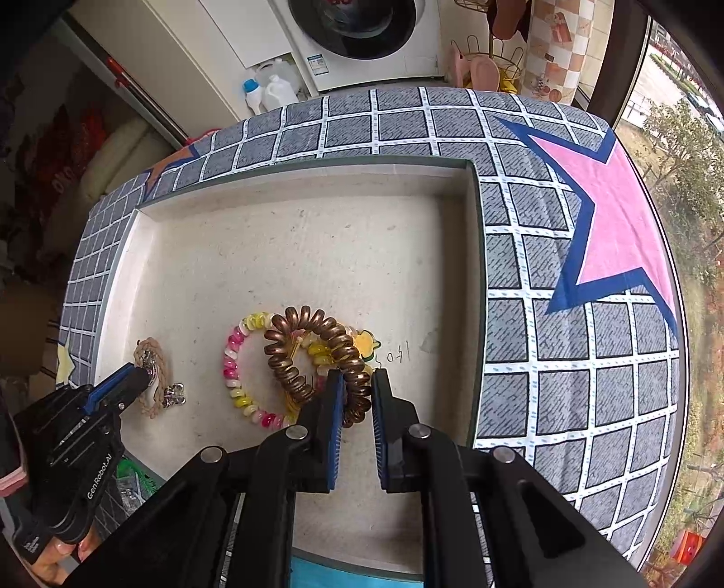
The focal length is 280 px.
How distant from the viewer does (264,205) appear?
0.184 metres

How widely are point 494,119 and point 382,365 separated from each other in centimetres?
20.0

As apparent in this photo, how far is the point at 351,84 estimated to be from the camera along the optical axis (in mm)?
943

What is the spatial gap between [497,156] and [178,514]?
23.8 cm

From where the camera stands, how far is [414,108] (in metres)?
0.177

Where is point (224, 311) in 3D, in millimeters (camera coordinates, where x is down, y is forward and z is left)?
(2, 169, 85)

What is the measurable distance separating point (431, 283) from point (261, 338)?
100 mm

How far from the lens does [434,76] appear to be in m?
0.863

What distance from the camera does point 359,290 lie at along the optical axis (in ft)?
0.493

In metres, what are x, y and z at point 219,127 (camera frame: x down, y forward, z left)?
(-0.729, 0.846, 0.543)

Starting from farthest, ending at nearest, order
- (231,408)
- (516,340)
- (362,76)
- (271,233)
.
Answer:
(362,76) > (271,233) > (231,408) > (516,340)

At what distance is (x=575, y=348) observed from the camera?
116 mm

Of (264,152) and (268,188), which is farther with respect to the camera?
(264,152)

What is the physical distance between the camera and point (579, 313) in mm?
119

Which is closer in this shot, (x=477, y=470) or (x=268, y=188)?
(x=477, y=470)

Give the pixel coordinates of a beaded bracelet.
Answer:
(233, 367)

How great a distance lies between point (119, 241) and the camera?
9.74 inches

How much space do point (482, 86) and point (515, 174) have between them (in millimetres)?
971
